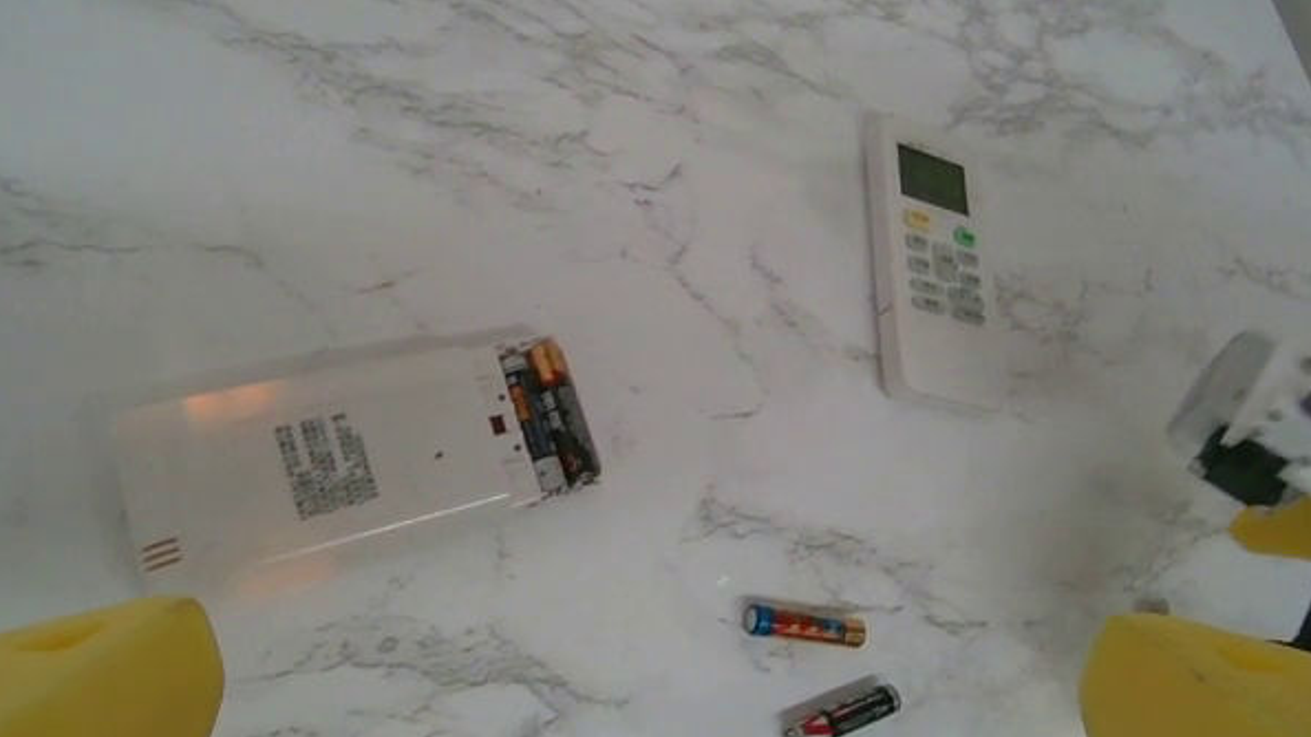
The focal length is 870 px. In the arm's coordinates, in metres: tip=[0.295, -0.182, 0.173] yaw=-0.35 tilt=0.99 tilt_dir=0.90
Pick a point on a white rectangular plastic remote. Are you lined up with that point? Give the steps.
White rectangular plastic remote: pixel (316, 464)
Going straight down, the gripper lands at: (392, 703)
Offset right in the image ≈ -0.029 m
Offset up in the image ≈ 0.057 m
Image right, in the arm's axes = (cos(yaw), sin(yaw)) = (cos(-0.35), sin(-0.35)) = (0.939, -0.343)
Image up, in the arm's axes = (-sin(yaw), cos(yaw)) = (0.343, 0.939)
Move = offset right × image right + offset up × image up = -0.029 × (0.939, -0.343) + 0.057 × (0.343, 0.939) = (-0.008, 0.063) m
Goal = tip + move = (0.295, -0.182) + (-0.008, 0.063) = (0.287, -0.119) m
Length of the move = √((-0.008)² + 0.063²) = 0.064 m
Lined up (within 0.02 m)? 0.064 ≥ 0.02, so no
